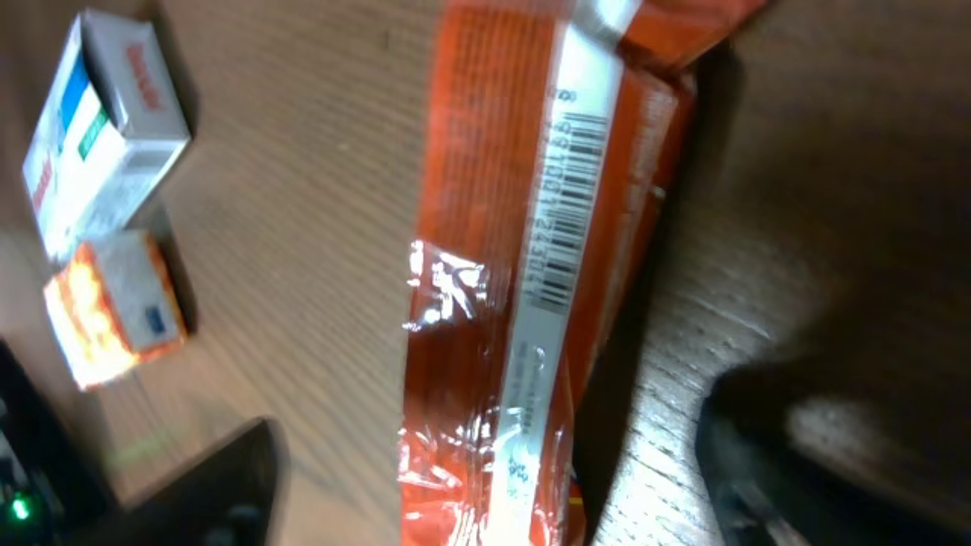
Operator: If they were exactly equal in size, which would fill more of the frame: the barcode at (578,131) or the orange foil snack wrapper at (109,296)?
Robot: the barcode
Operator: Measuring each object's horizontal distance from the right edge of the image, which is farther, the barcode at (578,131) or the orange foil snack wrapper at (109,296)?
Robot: the orange foil snack wrapper
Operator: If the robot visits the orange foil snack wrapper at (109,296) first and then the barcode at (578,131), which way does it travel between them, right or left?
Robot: right
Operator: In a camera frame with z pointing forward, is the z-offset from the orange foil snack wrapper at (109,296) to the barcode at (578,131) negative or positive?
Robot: negative
